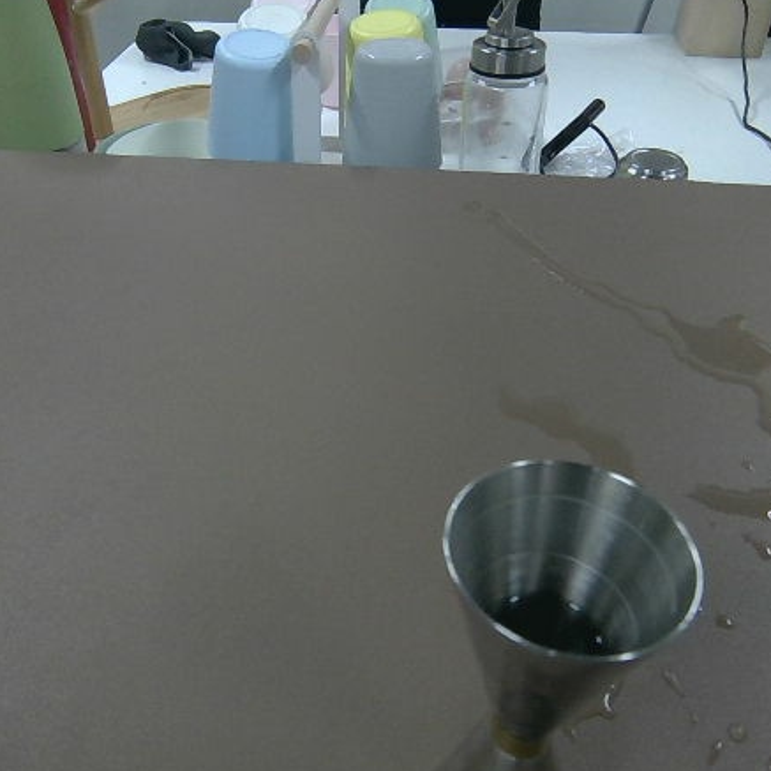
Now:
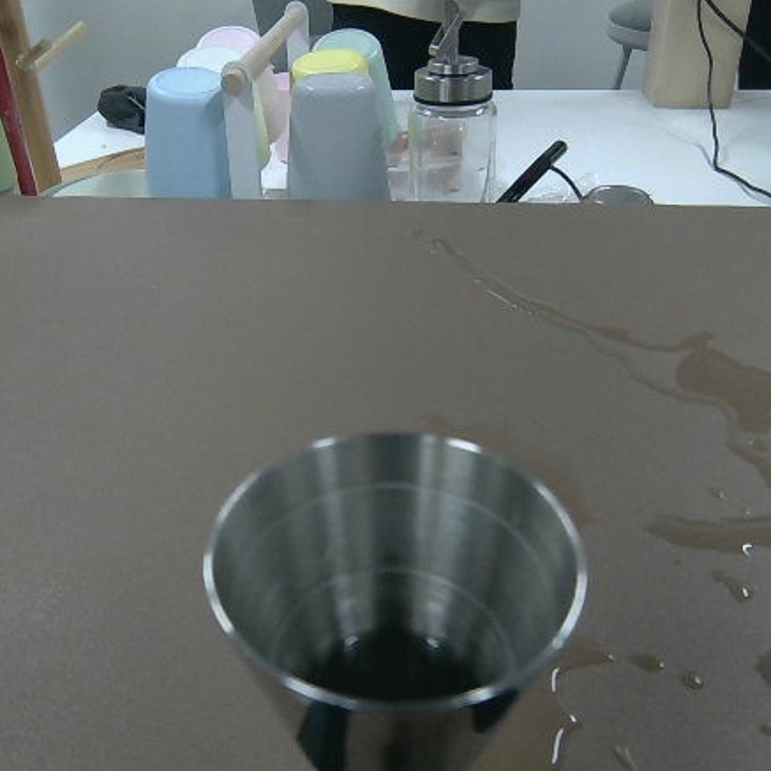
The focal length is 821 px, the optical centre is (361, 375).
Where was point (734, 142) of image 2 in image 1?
[764, 96]
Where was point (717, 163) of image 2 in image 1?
[746, 120]
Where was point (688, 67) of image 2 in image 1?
[724, 17]
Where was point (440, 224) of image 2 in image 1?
[495, 197]
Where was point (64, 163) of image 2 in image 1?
[111, 103]
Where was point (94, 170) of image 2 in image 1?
[141, 111]
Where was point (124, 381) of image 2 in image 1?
[227, 348]
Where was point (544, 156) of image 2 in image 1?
[583, 114]
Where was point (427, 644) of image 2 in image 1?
[569, 607]
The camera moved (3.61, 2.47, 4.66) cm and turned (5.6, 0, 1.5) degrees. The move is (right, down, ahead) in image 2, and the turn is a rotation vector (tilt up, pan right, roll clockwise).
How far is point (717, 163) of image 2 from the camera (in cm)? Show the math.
In image 1: (746, 120)
Lens distortion: small
Without the rotation = (746, 120) rotated by (-5.6, 0, -1.5) degrees = (731, 196)
Parallax in y = 196 - 163 = 33 px
Pixels from centre = 196 - 375 = -179 px
Depth = (focal length · move down - pixels from centre · move ahead) / parallax = (821 · 2.47 - (-179) · 4.66) / 33 = (2027.87 - (-834.14)) / 33 = 2862.01 / 33 = 86.7 cm
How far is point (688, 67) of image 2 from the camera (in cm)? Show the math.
In image 1: (724, 17)
Lens distortion: small
Without the rotation = (724, 17) rotated by (-5.6, 0, -1.5) degrees = (702, 100)
Parallax in y = 100 - 67 = 33 px
Pixels from centre = 100 - 375 = -275 px
Depth = (focal length · move down - pixels from centre · move ahead) / parallax = (821 · 2.47 - (-275) · 4.66) / 33 = (2027.87 - (-1281.5)) / 33 = 3309.37 / 33 = 100.3 cm
